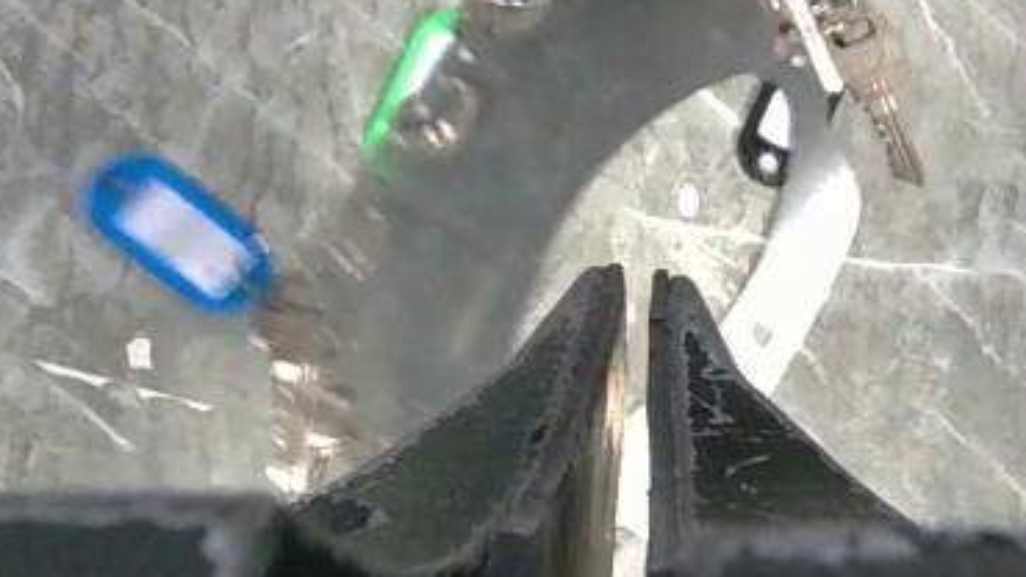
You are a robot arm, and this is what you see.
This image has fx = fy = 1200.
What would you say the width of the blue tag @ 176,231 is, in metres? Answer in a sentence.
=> To fit around the blue tag @ 176,231, the fingers should spread 0.023m.
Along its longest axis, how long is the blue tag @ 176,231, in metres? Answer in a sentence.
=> Tip to tip, the blue tag @ 176,231 measures about 0.051m.
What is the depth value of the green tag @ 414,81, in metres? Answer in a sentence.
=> As far as I can tell, the green tag @ 414,81 is 0.314m from the camera.
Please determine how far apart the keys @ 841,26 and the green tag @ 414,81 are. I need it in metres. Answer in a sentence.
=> A straight line from the keys @ 841,26 to the green tag @ 414,81 would be 0.120m long.
